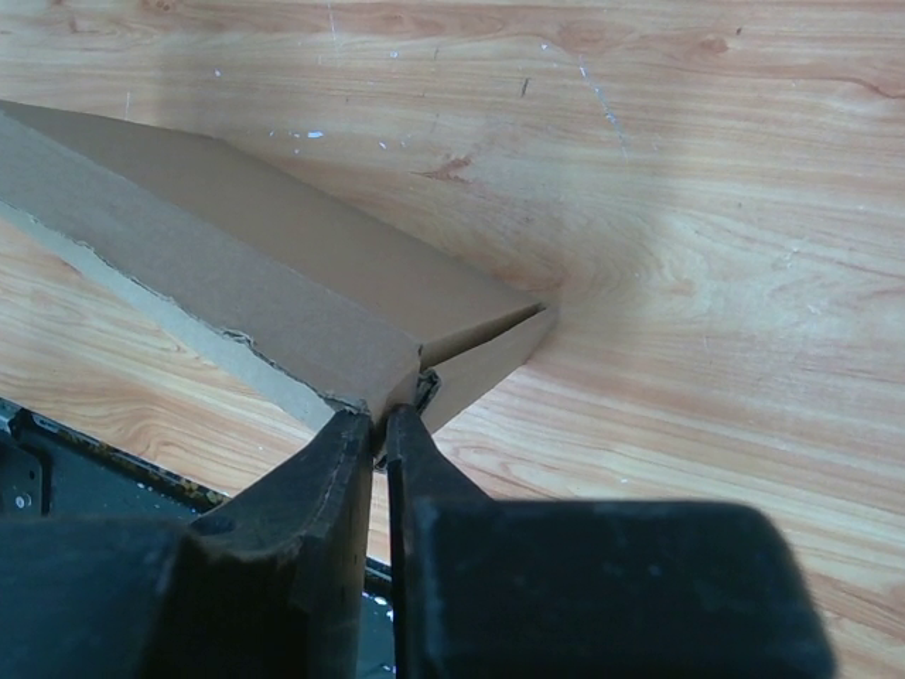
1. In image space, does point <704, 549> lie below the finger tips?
Yes
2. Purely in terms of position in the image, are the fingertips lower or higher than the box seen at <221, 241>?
Lower
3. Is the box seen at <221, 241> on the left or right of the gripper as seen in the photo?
Left
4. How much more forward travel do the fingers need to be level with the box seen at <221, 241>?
~44 millimeters
